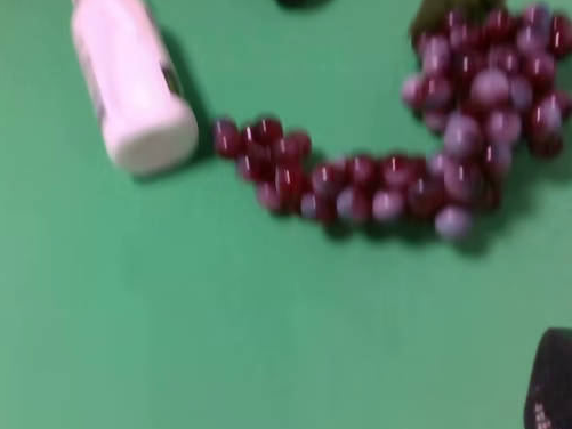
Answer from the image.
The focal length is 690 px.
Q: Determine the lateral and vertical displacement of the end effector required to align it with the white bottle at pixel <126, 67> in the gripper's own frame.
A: Left by 0.049 m and up by 0.005 m
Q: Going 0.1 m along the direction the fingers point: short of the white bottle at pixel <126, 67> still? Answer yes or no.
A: Yes
